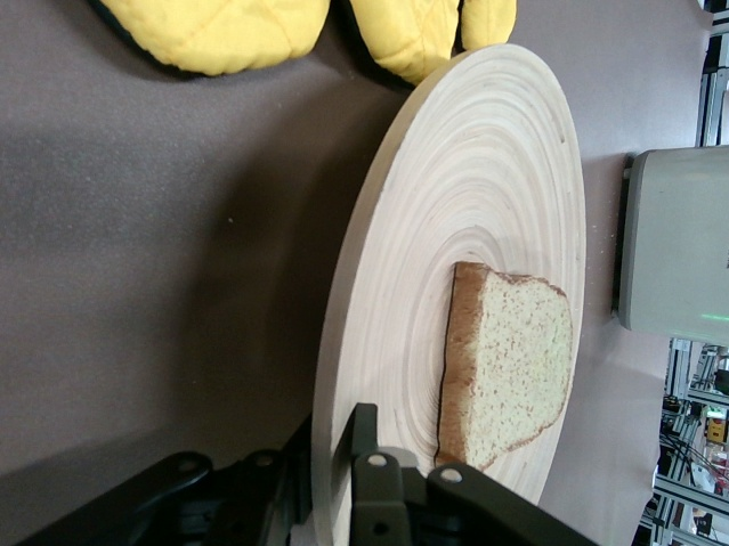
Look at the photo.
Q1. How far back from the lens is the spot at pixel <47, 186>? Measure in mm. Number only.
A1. 112

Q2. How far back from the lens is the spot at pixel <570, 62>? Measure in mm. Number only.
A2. 388

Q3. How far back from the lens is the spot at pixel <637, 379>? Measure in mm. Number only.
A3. 827

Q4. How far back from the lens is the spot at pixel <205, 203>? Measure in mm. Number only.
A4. 145

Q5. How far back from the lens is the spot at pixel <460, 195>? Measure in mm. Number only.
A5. 223

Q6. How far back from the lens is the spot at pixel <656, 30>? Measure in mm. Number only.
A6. 625

